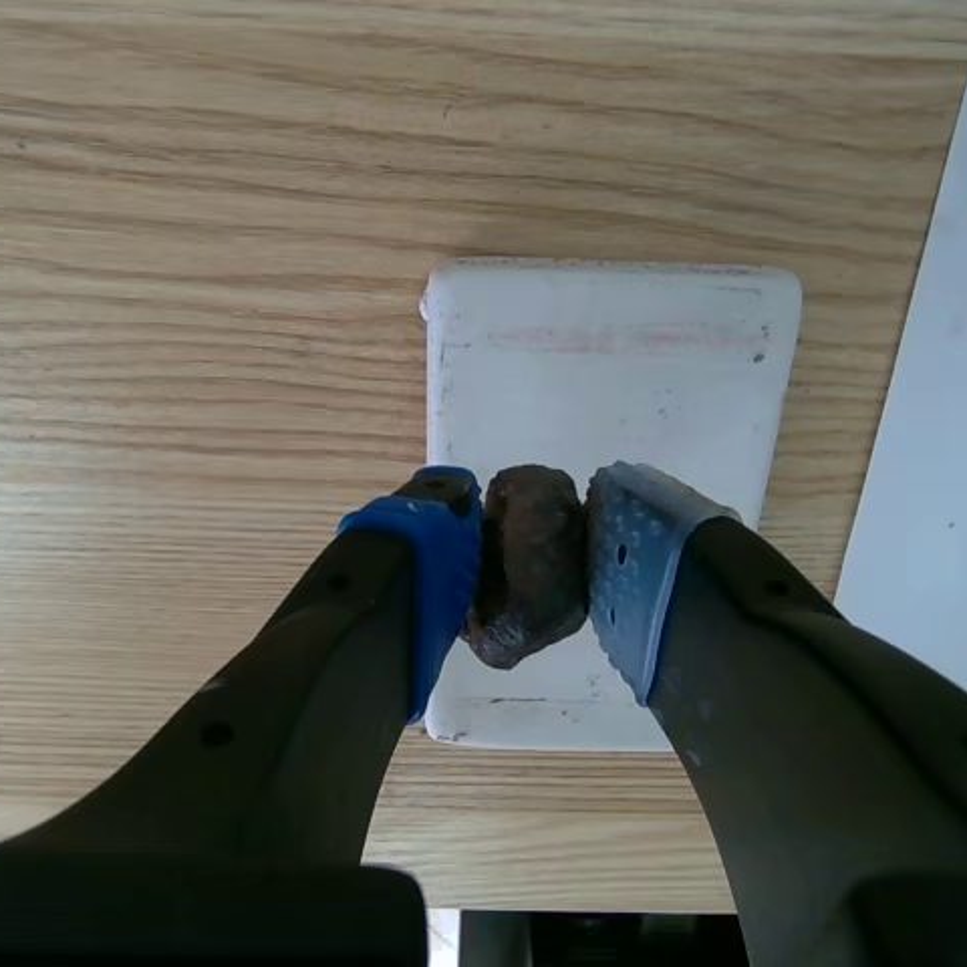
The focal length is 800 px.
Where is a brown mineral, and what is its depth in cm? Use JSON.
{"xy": [526, 567], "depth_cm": 13.2}
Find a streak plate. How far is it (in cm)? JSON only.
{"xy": [613, 381], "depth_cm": 13.2}
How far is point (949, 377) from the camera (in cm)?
14.4
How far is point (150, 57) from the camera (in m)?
0.122
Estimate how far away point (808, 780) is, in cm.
8.8
